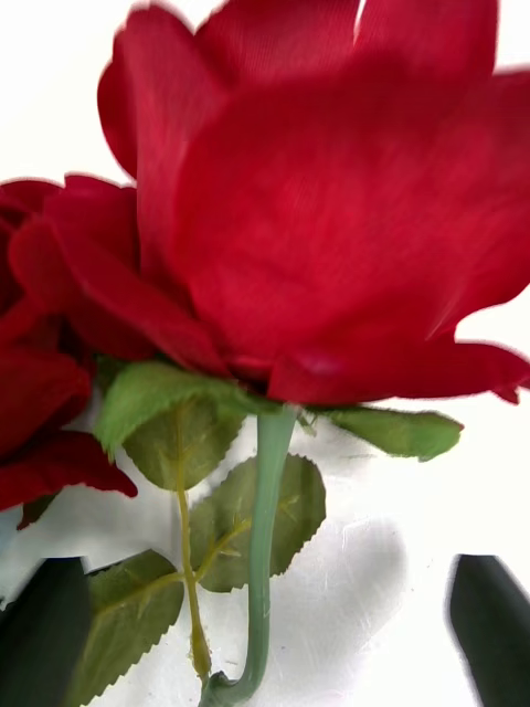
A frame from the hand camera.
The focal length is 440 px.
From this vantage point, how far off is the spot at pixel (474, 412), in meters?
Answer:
I'd estimate 0.124 meters.
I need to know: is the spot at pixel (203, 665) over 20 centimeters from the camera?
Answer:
nope
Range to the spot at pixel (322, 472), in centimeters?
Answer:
12.6 centimeters.
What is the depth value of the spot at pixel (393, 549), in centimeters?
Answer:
Roughly 12.8 centimeters from the viewpoint.
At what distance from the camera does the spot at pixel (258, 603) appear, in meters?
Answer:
It's roughly 0.124 meters from the lens.
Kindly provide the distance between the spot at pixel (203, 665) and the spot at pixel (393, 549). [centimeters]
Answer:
approx 6.8 centimeters
